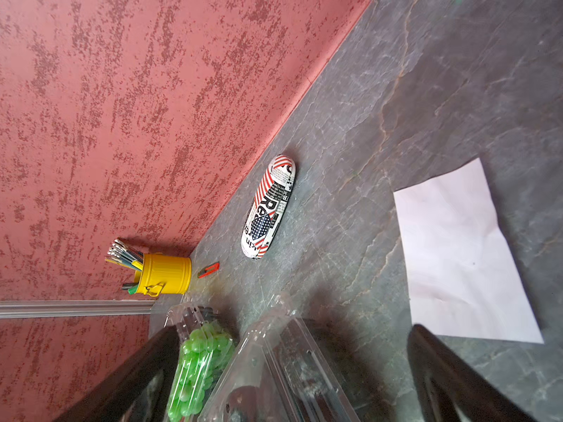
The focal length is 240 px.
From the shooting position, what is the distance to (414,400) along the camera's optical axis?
0.187 m

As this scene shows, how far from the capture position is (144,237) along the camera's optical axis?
2.042 feet

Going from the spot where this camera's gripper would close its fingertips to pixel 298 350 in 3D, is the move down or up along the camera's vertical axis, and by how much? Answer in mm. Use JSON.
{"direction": "down", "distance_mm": 69}

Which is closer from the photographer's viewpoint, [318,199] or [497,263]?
[497,263]

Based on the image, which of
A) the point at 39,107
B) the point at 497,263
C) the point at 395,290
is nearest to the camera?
the point at 497,263

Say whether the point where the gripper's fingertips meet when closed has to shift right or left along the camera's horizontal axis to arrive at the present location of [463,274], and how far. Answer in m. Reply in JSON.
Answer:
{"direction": "right", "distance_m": 0.136}

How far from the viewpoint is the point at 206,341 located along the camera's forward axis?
36.1cm

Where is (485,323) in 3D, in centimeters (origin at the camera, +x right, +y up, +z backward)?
(14.3, -7.3, -16.3)

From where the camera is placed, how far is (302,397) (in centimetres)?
19.9

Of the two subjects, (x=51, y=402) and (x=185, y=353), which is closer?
(x=185, y=353)

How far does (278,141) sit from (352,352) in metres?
0.324

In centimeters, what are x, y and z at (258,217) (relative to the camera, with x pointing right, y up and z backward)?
(-3.4, -0.9, -35.5)

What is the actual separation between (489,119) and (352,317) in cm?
20.5

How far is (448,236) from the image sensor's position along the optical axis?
190mm

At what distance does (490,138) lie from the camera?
0.180m

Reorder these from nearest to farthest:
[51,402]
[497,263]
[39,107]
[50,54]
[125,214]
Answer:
[497,263], [50,54], [39,107], [125,214], [51,402]

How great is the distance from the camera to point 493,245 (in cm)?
16.7

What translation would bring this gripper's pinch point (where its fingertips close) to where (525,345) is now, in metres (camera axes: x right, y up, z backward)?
(0.151, -0.030, -0.050)

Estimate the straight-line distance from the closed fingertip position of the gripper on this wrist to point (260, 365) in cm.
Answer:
18.2

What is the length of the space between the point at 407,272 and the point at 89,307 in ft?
3.220

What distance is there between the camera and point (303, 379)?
0.665 feet

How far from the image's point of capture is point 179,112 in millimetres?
397

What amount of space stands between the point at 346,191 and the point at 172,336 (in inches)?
9.24

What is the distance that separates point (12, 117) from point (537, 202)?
60.1 centimetres

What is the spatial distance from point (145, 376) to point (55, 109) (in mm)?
439

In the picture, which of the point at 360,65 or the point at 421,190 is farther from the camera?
the point at 360,65

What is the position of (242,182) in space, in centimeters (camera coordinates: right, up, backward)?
(-8.3, 5.8, -50.8)
